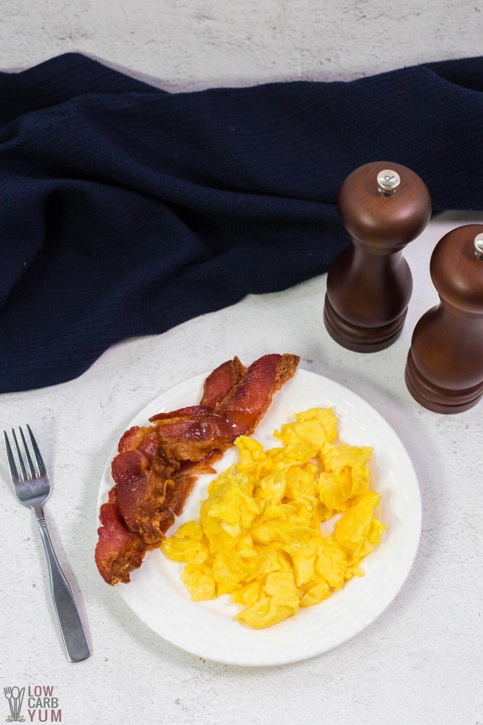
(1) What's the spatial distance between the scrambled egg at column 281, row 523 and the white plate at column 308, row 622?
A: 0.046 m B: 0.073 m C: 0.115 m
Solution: B
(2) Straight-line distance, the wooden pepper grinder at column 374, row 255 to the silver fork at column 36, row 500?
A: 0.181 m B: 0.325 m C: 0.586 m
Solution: B
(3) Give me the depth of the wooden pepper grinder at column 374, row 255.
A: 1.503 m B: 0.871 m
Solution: B
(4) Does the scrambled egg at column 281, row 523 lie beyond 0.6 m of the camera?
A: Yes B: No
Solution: A
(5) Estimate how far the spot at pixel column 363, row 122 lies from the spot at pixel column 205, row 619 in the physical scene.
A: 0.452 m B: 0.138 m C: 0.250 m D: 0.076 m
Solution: A
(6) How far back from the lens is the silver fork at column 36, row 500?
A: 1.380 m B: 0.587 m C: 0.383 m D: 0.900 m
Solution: D
